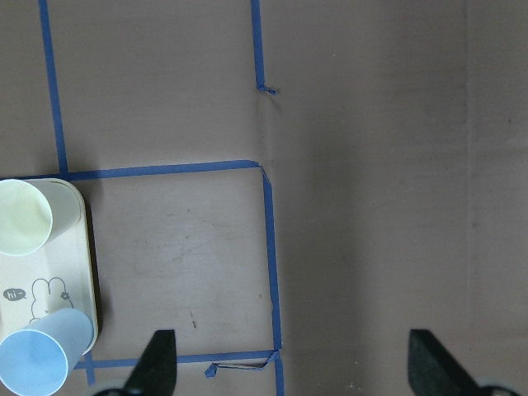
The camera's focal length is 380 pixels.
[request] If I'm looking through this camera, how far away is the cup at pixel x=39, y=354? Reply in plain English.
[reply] 44.8 centimeters.
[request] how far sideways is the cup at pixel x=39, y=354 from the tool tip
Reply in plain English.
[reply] Around 28.1 centimeters to the left.
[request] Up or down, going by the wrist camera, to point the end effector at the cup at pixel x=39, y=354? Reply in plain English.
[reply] Down in the wrist-cam view.
